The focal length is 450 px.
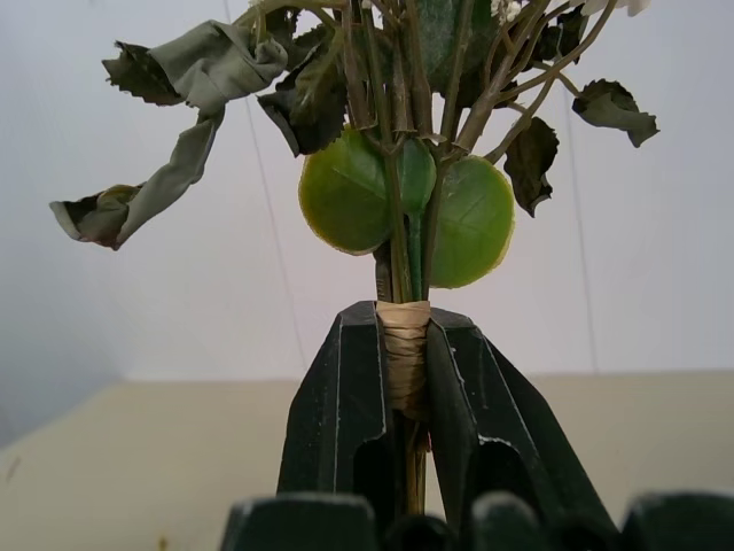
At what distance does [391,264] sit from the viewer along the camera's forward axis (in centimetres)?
9.9

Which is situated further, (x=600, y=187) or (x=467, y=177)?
(x=600, y=187)

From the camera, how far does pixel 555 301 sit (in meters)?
0.535

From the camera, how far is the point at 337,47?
94 millimetres

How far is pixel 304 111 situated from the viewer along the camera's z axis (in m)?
0.090

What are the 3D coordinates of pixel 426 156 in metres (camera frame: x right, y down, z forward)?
(0.014, -0.025, 0.096)

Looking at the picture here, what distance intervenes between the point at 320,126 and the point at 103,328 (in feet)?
2.846

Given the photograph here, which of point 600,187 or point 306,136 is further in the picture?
point 600,187

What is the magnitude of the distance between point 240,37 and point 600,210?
0.499 metres

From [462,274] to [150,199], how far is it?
6.8 cm

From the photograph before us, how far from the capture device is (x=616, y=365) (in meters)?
0.524

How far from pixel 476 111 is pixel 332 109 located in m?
0.032

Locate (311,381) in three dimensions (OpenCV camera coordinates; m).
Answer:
(-0.008, 0.017, 0.070)

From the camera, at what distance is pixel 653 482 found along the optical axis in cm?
36.9

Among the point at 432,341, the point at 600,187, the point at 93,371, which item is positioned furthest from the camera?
the point at 93,371

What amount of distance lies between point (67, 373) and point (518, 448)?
1023 mm

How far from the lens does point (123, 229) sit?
3.61 inches

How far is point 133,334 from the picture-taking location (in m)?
0.795

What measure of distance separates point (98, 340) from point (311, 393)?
90.3 cm

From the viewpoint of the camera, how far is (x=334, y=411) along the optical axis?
2.49 inches

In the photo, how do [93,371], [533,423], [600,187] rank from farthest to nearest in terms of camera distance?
[93,371] > [600,187] > [533,423]

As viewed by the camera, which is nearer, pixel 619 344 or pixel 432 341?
pixel 432 341

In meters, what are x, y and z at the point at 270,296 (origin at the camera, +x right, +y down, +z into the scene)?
(-0.136, 0.033, 0.679)
